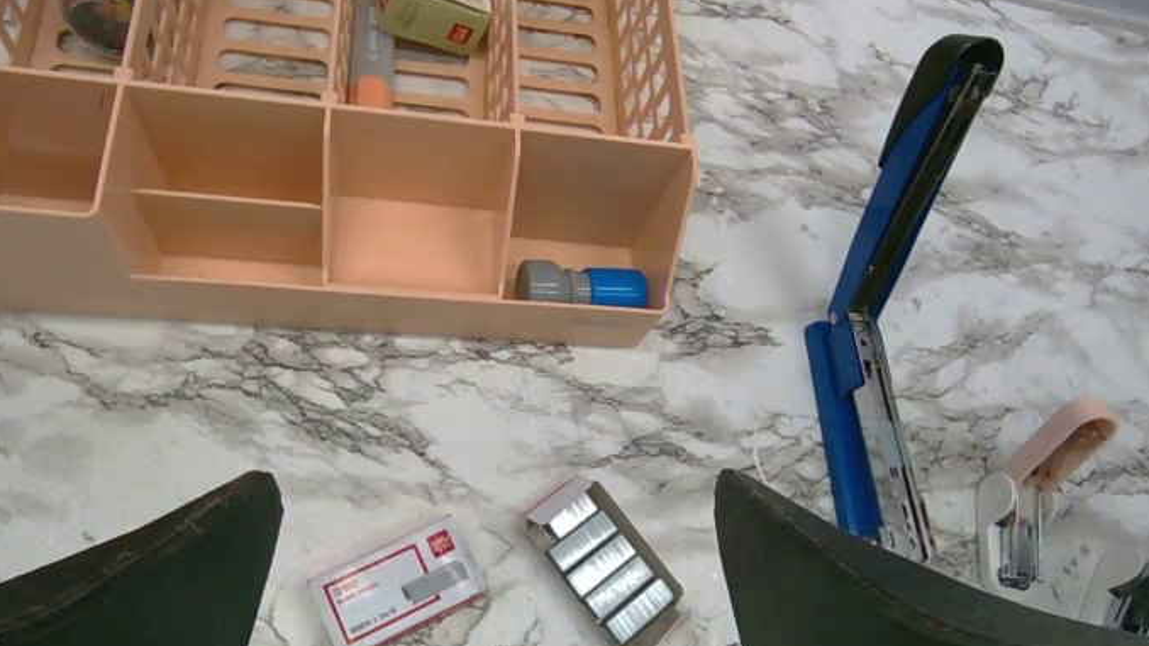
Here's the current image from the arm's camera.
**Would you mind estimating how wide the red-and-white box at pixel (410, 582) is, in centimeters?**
3.7 cm

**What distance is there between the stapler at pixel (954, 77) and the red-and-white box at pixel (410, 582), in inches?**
12.8 in

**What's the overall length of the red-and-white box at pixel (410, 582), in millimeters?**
66 mm

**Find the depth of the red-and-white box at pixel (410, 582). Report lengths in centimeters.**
31.5 cm

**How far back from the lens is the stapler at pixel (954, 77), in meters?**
0.321 m

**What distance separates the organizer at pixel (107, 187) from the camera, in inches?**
10.8 in

